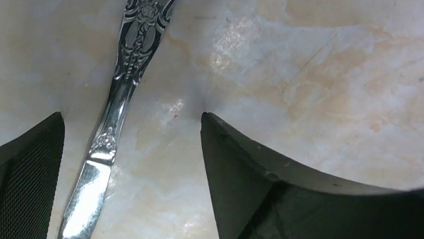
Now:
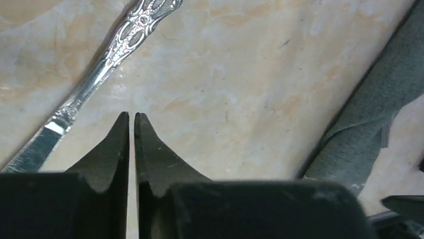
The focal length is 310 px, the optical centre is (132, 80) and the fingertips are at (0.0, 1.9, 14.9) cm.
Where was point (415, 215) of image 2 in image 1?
out of view
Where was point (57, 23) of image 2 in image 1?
[326, 45]
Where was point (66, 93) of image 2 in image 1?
[273, 119]
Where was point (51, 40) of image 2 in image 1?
[306, 58]
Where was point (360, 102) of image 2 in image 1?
out of view
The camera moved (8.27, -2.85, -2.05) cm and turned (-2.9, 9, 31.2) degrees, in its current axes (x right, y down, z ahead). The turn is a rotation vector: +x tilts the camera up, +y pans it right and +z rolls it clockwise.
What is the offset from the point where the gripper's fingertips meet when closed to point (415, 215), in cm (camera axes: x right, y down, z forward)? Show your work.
Same point in image 1: out of view, so can't triangulate
Depth by eye ~ 22.9 cm
Right of the camera ~ 21.1 cm
Down from the camera ~ 10.1 cm
From the fingertips = (right, down, depth) - fingertips = (21.1, 10.1, 22.9) - (0.0, 1.9, 14.9) = (21.1, 8.2, 8.0) cm
Between the fingers? no
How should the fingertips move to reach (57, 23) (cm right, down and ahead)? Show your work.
Same point in image 1: (326, 45)
Lens distortion: small
Without the rotation = (326, 45) rotated by (2.9, -9, -31.2) degrees = (222, -45)
Parallax in x = 222 - 57 = 165 px
Pixels from centre = 222 - 132 = 90 px
Depth = (focal length * move right - pixels from centre * move ahead) / parallax = (310 * 8.27 - 90 * (-2.05)) / 165 = (2563.7 - (-184.5)) / 165 = 2748.2 / 165 = 16.7 cm
Right of the camera = (x - centre x) * depth / focal length = (57 - 132) * 16.7 / 310 = -4.0 cm
Down from the camera = (y - centre y) * depth / focal length = (23 - 80) * 16.7 / 310 = -3.1 cm
From the fingertips = (right, down, depth) - fingertips = (-4.0, -3.1, 16.7) - (0.0, 1.9, 14.9) = (-4.0, -5.0, 1.8) cm
Between the fingers? no
